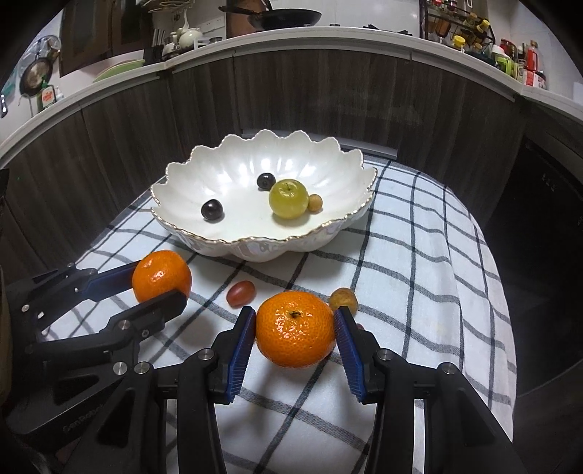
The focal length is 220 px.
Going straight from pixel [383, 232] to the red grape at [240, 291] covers 7 inches.
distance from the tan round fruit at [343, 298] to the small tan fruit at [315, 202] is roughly 6 inches
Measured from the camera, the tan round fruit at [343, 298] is 7 inches away.
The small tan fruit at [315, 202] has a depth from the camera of 11 inches.
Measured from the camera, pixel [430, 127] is 20 inches away.
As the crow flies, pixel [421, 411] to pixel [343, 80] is 30 inches.
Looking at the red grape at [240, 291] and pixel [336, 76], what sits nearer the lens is the red grape at [240, 291].
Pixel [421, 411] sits 5 inches from the camera.
